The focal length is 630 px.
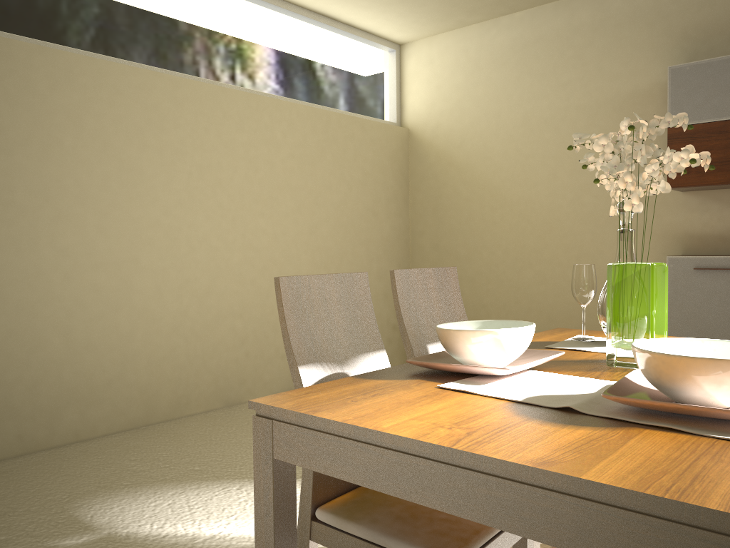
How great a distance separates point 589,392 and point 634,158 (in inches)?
25.5

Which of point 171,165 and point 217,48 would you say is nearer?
point 171,165

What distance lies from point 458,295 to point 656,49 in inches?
129

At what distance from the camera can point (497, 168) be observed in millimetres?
5305

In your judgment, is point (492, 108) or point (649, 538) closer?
point (649, 538)

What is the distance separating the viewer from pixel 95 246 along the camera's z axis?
3668 mm

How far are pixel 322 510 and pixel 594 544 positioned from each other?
821 mm

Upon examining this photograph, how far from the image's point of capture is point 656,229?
450cm

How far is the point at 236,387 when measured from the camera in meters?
4.44

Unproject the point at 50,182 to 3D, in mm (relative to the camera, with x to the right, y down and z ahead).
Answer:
(-1725, -503, 3473)

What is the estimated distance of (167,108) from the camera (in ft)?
13.1

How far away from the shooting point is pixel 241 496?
9.16 feet

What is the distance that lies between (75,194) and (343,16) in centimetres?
274

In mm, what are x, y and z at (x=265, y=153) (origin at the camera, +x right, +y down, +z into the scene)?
(-725, -881, 4607)

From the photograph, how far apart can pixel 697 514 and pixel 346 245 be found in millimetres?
4632

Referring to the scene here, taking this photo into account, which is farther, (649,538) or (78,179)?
(78,179)

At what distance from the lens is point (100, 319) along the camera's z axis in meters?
3.70

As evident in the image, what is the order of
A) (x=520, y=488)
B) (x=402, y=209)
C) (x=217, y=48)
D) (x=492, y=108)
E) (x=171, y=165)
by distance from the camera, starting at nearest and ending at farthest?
(x=520, y=488) → (x=171, y=165) → (x=217, y=48) → (x=492, y=108) → (x=402, y=209)

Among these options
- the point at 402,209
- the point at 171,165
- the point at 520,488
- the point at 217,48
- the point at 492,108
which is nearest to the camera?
the point at 520,488

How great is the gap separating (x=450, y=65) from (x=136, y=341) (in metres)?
3.55

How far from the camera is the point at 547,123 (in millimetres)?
5005

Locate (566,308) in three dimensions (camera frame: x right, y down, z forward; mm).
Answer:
(1578, 271, 4955)

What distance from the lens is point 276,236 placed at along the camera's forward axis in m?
4.70
